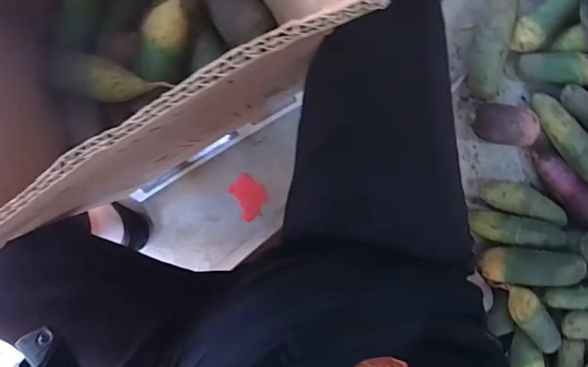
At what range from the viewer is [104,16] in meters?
0.542

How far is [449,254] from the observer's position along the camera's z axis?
43.4 cm

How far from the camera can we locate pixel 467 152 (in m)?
0.757

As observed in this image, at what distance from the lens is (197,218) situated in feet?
2.491

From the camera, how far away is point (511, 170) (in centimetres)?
75.1
